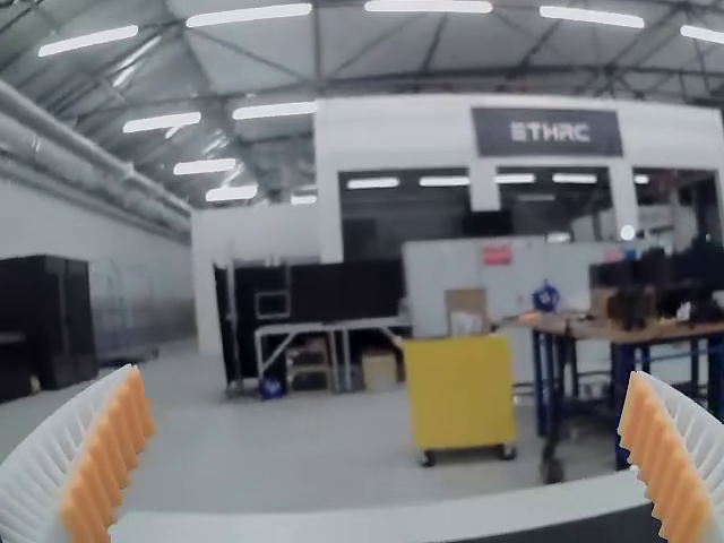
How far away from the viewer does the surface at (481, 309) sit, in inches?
180.1 in
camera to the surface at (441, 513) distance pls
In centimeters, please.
111.9 cm
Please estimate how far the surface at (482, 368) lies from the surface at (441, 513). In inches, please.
121.4 in
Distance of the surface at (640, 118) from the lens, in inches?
244.5 in
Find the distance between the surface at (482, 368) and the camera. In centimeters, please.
415.4 cm
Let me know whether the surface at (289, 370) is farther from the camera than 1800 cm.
No
